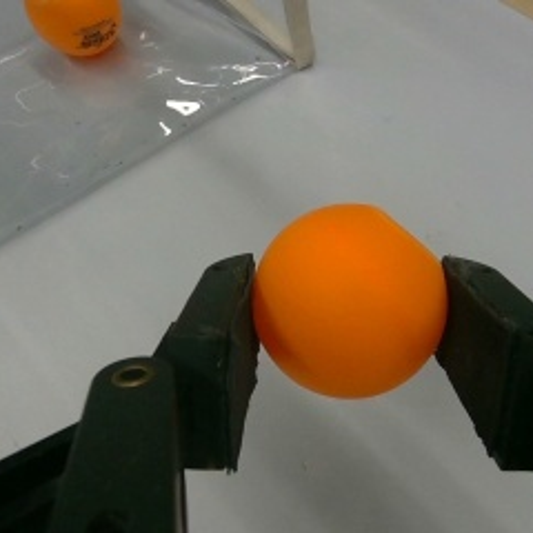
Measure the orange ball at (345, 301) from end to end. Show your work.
Physical size ≈ 3.3 cm
Edges: (274, 242), (423, 366)
Apparent size = √((423 - 274)² + (366 - 242)²) = 194 px
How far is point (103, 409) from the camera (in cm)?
6.1
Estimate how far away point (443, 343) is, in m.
0.09
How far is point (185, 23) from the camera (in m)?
0.25
